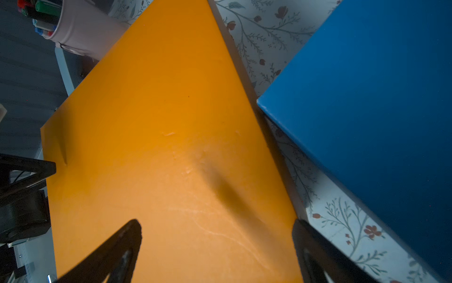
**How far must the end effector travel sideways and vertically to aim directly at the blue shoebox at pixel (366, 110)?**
78 mm right and 63 mm up.

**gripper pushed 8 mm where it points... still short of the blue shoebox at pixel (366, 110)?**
Yep.

